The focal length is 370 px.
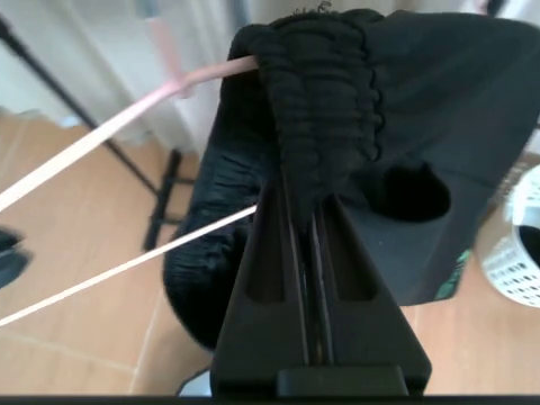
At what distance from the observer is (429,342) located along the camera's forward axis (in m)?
1.120

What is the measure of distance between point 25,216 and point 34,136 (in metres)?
0.410

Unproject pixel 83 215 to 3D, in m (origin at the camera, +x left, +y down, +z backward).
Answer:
(0.727, 0.050, -1.410)

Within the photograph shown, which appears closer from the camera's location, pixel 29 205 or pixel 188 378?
pixel 188 378

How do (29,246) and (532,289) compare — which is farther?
(29,246)

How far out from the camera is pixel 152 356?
3.828 feet

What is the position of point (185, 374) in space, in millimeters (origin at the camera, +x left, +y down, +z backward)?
(268, 540, -1138)

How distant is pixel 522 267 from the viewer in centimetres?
88.4

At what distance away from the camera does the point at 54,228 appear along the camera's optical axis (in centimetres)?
139.0

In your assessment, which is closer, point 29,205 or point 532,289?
point 532,289

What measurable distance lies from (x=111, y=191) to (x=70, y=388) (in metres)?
0.705

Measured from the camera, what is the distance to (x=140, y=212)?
4.567ft

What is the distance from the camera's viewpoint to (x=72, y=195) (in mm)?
1453

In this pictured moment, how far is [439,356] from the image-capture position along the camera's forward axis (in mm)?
1101

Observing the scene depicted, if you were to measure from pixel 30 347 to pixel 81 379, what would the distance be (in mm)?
220

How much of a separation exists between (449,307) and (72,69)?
139.0 cm

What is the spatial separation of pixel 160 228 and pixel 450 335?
104.8 centimetres

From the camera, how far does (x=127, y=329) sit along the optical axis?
120.7cm

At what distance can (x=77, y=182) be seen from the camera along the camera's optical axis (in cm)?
148.0

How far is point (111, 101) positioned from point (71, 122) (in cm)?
45.7

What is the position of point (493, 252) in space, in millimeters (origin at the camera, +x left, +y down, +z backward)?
(-629, 141, -1018)
